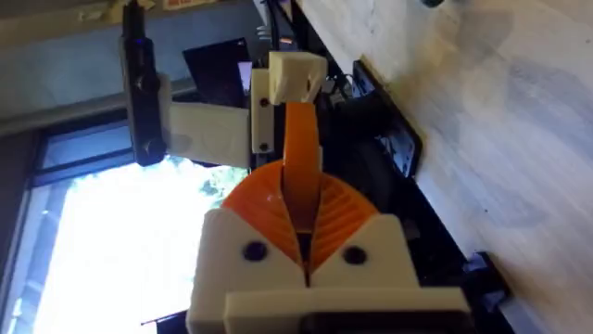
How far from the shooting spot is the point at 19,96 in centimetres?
259.4

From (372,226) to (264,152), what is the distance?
16.0 cm

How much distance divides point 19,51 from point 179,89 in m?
1.084

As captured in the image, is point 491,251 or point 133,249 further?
point 133,249

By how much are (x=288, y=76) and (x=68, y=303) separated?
8.863 feet

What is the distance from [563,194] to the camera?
231mm

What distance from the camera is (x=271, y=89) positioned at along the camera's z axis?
9.91 inches

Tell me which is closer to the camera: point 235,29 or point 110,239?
point 110,239

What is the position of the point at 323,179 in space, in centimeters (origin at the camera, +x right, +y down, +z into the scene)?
(1.2, 0.9, 18.1)

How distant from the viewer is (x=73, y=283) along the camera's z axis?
7.526 ft

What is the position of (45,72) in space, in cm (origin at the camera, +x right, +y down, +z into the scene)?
(-189.9, -66.5, 252.5)

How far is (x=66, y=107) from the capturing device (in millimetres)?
2739

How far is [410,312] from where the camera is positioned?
10.7 cm

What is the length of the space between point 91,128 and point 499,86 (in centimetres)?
322.9

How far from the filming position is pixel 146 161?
345 mm

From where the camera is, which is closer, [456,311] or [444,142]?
[456,311]

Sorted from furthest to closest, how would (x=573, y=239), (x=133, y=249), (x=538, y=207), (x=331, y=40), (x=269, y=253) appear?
(x=133, y=249), (x=331, y=40), (x=538, y=207), (x=573, y=239), (x=269, y=253)

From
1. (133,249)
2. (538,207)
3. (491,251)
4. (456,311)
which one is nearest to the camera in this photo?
(456,311)

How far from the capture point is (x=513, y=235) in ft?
0.951

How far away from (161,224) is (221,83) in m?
1.241

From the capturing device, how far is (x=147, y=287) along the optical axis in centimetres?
233.8

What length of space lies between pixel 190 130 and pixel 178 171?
2.653m

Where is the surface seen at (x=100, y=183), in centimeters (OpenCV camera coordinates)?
(-158.5, 16.8, 268.6)
